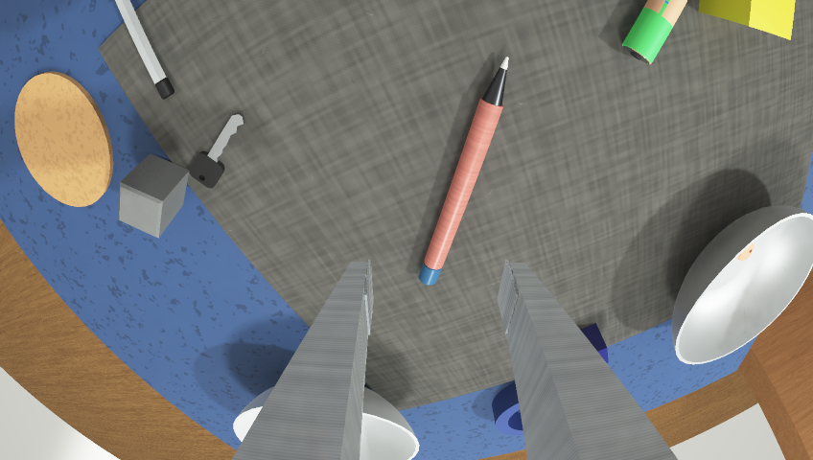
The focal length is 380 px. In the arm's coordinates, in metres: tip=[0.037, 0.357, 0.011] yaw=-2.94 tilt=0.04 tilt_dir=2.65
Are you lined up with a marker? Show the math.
Marker: pixel (465, 175)
Spot straight below the gripper: (418, 144)
Error right in the picture ≈ 0.024 m
Error up in the picture ≈ -0.012 m
Picture right, in the arm's axes = (cos(yaw), sin(yaw)) = (cos(-2.94), sin(-2.94)) = (-0.980, -0.200)
Picture up, in the arm's axes = (-sin(yaw), cos(yaw)) = (0.200, -0.980)
Move = error right * picture right + error up * picture up = 0.024 * (-0.980, -0.200) + (-0.012) * (0.200, -0.980) = (-0.026, 0.007) m
Target = tip + move = (0.037, 0.357) + (-0.026, 0.007) = (0.011, 0.364) m
Length of the move = sqrt((-0.026)^2 + 0.007^2) = 0.027 m
Lined up (within 0.02 m)? 0.027 >= 0.02, so no
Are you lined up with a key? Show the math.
Key: pixel (211, 159)
Spot straight below the gripper: (418, 144)
Error right in the picture ≈ -0.116 m
Error up in the picture ≈ -0.002 m
Picture right, in the arm's axes = (cos(yaw), sin(yaw)) = (cos(-2.94), sin(-2.94)) = (-0.980, -0.200)
Picture up, in the arm's axes = (-sin(yaw), cos(yaw)) = (0.200, -0.980)
Move = error right * picture right + error up * picture up = -0.116 * (-0.980, -0.200) + (-0.002) * (0.200, -0.980) = (0.113, 0.025) m
Target = tip + move = (0.037, 0.357) + (0.113, 0.025) = (0.150, 0.382) m
Length of the move = sqrt(0.113^2 + 0.025^2) = 0.116 m
Lined up (within 0.02 m)? 0.116 >= 0.02, so no
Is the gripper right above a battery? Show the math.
Battery: pixel (652, 28)
Spot straight below the gripper: (418, 144)
Error right in the picture ≈ 0.114 m
Error up in the picture ≈ 0.078 m
Picture right, in the arm's axes = (cos(yaw), sin(yaw)) = (cos(-2.94), sin(-2.94)) = (-0.980, -0.200)
Picture up, in the arm's axes = (-sin(yaw), cos(yaw)) = (0.200, -0.980)
Move = error right * picture right + error up * picture up = 0.114 * (-0.980, -0.200) + 0.078 * (0.200, -0.980) = (-0.096, -0.099) m
Target = tip + move = (0.037, 0.357) + (-0.096, -0.099) = (-0.059, 0.258) m
Length of the move = sqrt((-0.096)^2 + (-0.099)^2) = 0.138 m
Lined up (within 0.02 m)? 0.138 >= 0.02, so no
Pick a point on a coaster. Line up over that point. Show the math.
Coaster: pixel (63, 139)
Spot straight below the gripper: (418, 144)
Error right in the picture ≈ -0.234 m
Error up in the picture ≈ 0.023 m
Picture right, in the arm's axes = (cos(yaw), sin(yaw)) = (cos(-2.94), sin(-2.94)) = (-0.980, -0.200)
Picture up, in the arm's axes = (-sin(yaw), cos(yaw)) = (0.200, -0.980)
Move = error right * picture right + error up * picture up = -0.234 * (-0.980, -0.200) + 0.023 * (0.200, -0.980) = (0.234, 0.024) m
Target = tip + move = (0.037, 0.357) + (0.234, 0.024) = (0.271, 0.381) m
Length of the move = sqrt(0.234^2 + 0.024^2) = 0.235 m
Lined up before moving (within 0.02 m)? 0.235 >= 0.02, so no
